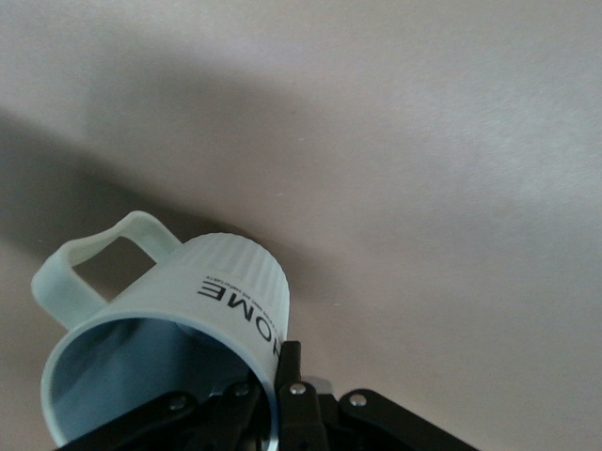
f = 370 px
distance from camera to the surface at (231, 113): 19.6 centimeters.
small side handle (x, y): (68, 286)
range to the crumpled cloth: Not in the image.
